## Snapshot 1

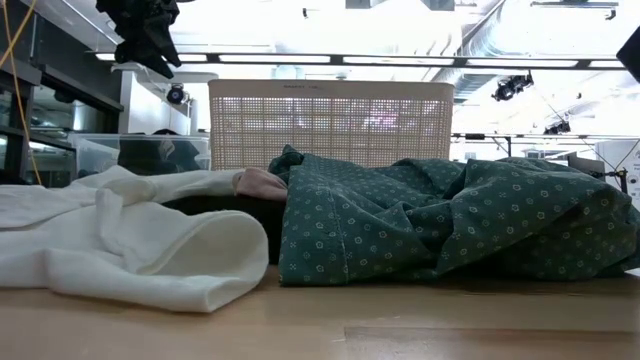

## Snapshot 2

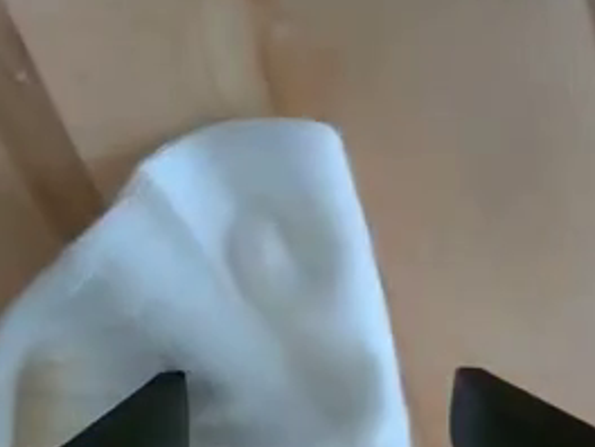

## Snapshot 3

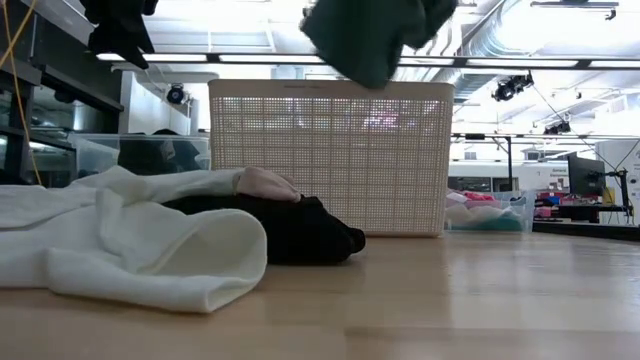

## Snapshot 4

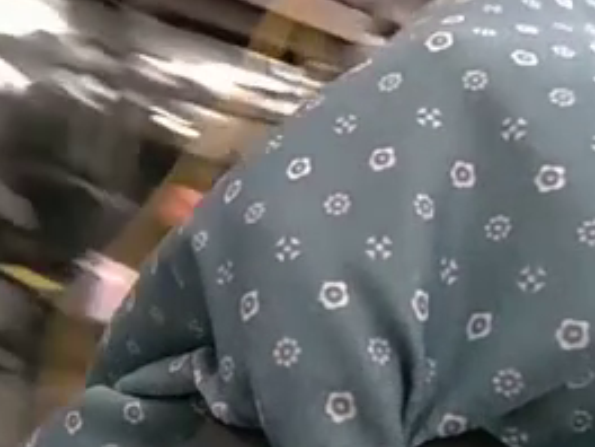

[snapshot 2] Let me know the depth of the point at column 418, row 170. 5.2 inches.
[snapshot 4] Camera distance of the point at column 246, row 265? 3.5 inches.
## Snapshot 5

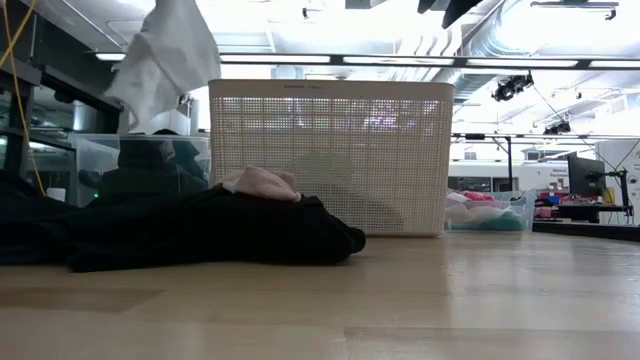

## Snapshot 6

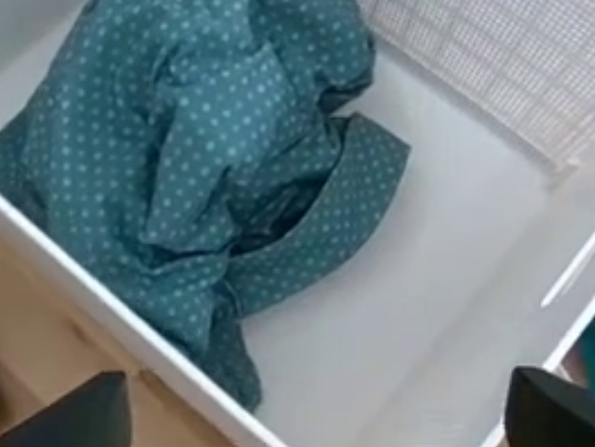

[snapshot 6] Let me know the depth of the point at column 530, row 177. 19.1 inches.
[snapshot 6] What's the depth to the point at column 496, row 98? 18.7 inches.
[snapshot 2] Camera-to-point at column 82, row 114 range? 5.3 inches.
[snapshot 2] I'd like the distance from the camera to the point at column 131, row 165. 5.4 inches.
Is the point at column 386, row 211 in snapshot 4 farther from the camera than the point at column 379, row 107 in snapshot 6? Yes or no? No.
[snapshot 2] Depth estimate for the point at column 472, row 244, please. 5.3 inches.
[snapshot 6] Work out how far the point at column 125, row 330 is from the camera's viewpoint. 8.7 inches.
